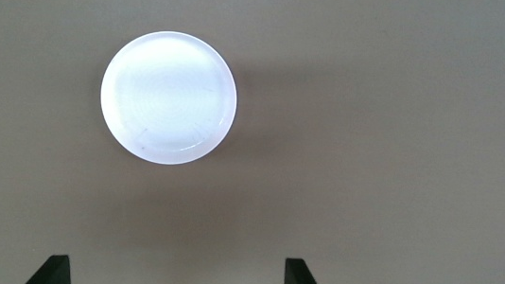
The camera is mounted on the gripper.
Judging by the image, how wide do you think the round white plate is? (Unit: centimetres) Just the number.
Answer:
18.5
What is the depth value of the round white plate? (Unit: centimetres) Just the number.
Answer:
50.6
